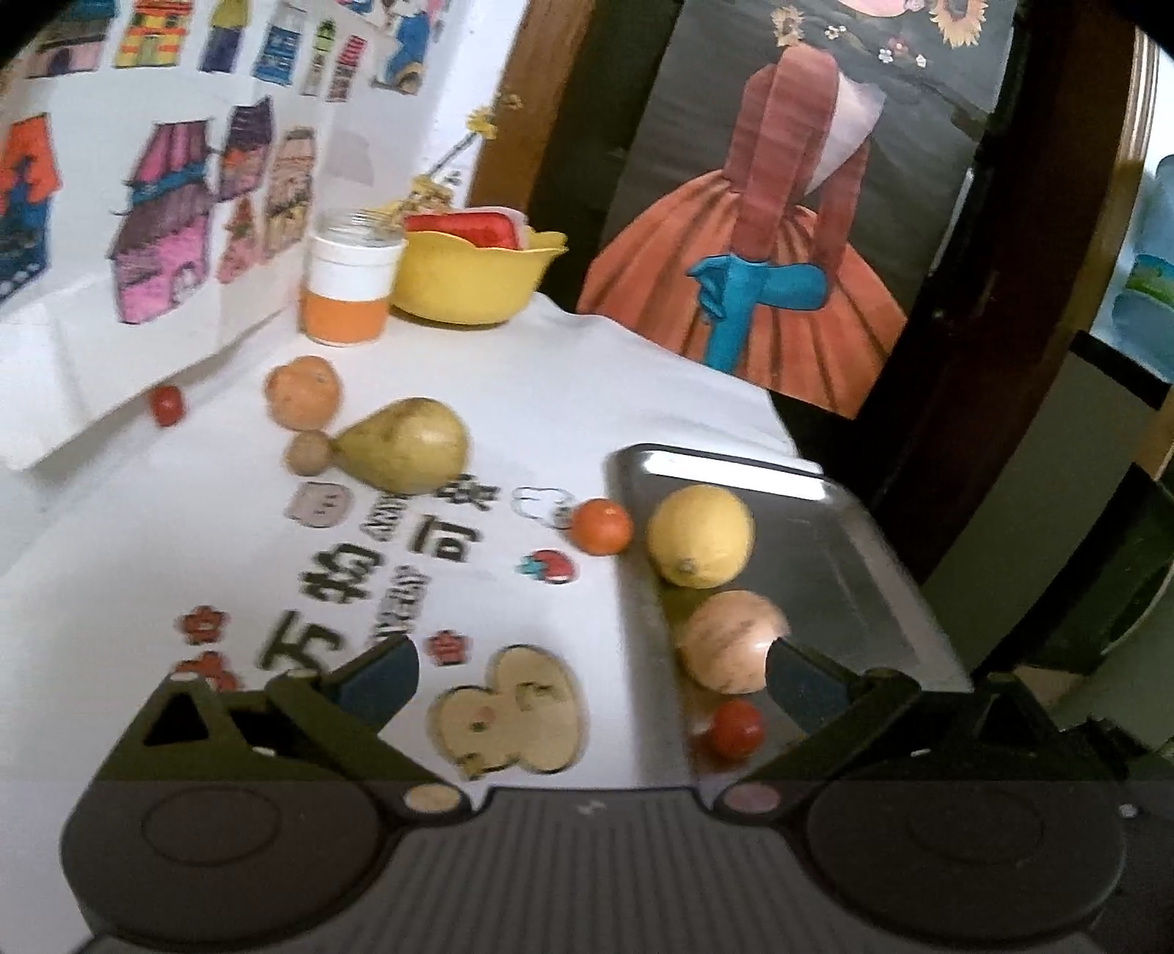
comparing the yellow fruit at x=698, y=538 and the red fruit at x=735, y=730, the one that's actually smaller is the red fruit.
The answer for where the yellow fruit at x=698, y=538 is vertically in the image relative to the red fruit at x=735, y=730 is up.
